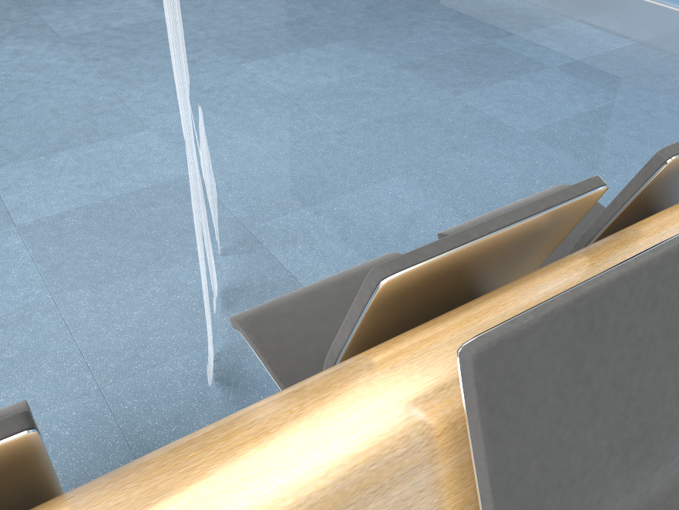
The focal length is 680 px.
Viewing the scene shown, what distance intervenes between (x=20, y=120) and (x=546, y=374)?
312 centimetres

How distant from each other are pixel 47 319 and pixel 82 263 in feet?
0.98

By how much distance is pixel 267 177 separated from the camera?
2910mm

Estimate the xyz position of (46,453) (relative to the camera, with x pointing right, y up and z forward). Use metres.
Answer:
(-0.35, -0.24, 0.81)

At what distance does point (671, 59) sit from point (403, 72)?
1.61 m

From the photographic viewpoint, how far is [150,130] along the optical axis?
3241 millimetres

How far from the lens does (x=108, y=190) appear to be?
2810 mm

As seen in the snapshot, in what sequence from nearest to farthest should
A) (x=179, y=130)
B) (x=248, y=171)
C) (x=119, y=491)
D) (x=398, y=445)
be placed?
(x=119, y=491) → (x=398, y=445) → (x=248, y=171) → (x=179, y=130)

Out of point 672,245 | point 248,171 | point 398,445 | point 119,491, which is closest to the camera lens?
point 119,491

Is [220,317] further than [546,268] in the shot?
Yes

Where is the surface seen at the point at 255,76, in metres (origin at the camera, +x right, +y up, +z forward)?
(-0.46, 0.98, 3.77)

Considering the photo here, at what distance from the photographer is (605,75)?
385 cm

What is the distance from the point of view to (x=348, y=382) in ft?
3.08

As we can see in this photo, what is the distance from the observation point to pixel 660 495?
1.19m

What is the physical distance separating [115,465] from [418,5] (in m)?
3.98

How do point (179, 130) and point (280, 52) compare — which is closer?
point (179, 130)

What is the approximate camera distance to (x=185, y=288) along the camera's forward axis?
7.59ft

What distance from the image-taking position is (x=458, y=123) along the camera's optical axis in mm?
3349

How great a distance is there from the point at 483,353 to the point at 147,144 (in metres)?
2.59

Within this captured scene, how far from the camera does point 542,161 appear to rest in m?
3.06

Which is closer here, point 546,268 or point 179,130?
point 546,268

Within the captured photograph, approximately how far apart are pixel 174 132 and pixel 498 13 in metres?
2.59

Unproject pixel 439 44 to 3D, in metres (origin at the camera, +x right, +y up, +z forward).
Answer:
(0.61, 1.28, 4.21)
